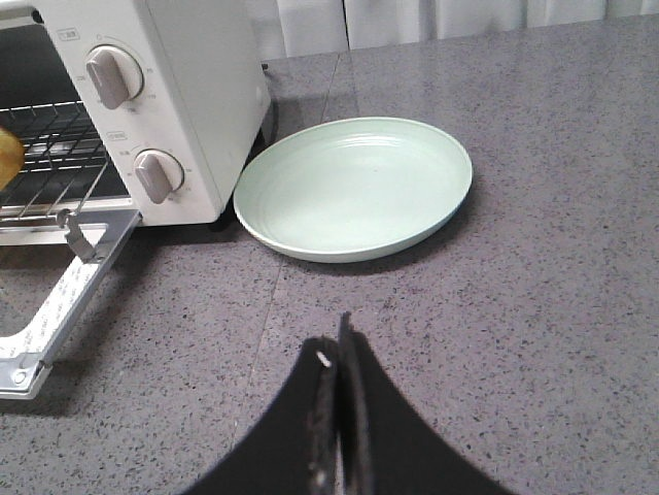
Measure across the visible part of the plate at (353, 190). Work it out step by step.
True size ≈ 19.0 cm
Edges: (235, 206), (472, 174)
Apparent size = √((472 − 235)² + (206 − 174)²) = 239 px
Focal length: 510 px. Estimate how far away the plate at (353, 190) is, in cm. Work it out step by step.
Distance from the camera = focal length × true size ÷ apparent size = 510 × 19.0 ÷ 239 = 40.5 cm
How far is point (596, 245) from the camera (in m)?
0.353
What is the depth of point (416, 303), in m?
0.339
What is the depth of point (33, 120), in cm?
58.0
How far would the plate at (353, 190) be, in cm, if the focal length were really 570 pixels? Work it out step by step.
Distance from the camera = focal length × true size ÷ apparent size = 570 × 19.0 ÷ 239 = 45.3 cm
